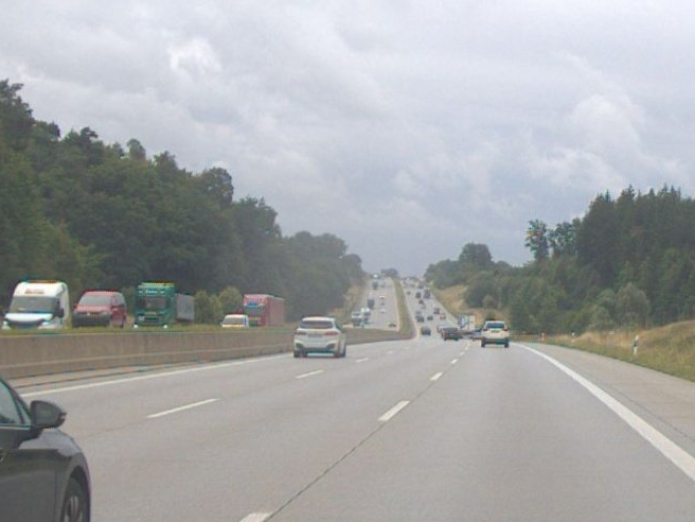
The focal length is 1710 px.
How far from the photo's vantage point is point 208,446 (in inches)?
809

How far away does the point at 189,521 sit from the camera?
13055 millimetres

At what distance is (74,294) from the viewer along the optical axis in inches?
2908

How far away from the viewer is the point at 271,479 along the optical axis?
1654 cm

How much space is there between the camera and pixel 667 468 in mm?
17721
